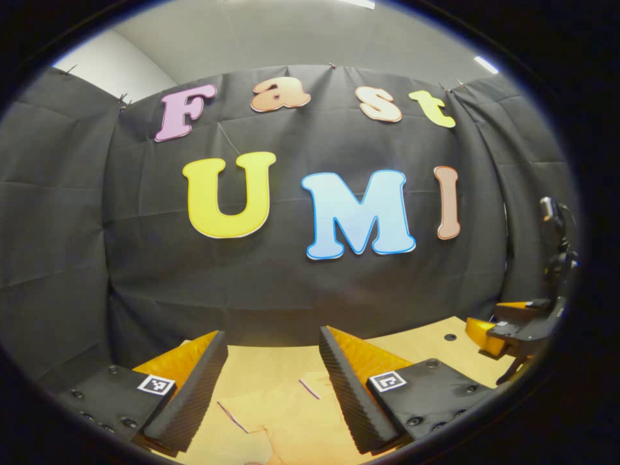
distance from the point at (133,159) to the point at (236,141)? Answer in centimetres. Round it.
60
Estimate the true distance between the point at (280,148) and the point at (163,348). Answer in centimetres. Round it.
119
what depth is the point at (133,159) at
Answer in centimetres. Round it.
73
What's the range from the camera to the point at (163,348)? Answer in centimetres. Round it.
64
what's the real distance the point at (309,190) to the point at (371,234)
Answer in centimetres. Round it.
30
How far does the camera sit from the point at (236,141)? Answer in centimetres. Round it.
82
